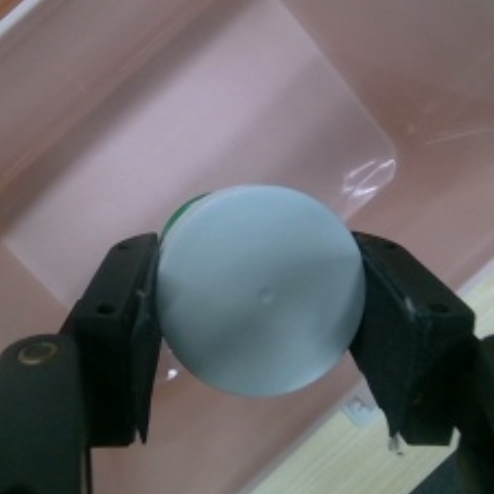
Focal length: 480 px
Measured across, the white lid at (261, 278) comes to 3.9cm.
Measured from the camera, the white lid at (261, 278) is 8.9cm away.
